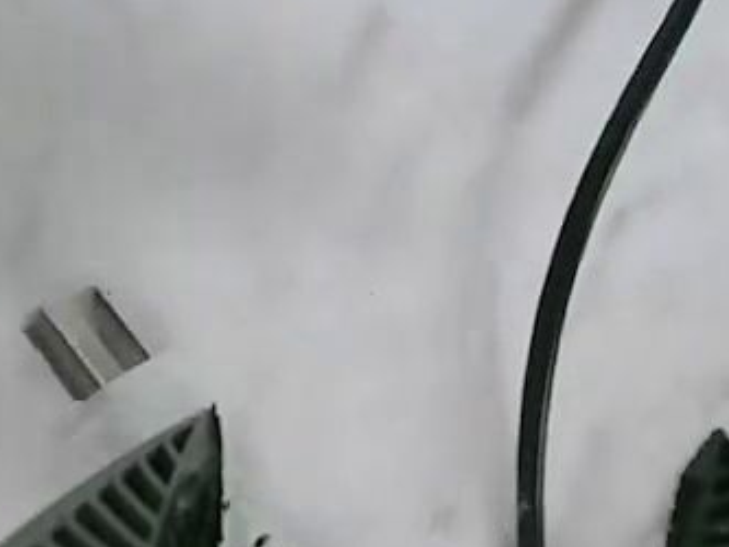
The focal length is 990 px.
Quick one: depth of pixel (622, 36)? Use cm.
19.3 centimeters
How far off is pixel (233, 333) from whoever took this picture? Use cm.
16.4 centimeters
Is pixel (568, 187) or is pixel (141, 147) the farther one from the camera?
Pixel (568, 187)
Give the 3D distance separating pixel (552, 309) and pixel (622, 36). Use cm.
5.7 centimeters
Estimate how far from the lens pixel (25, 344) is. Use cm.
15.2 centimeters
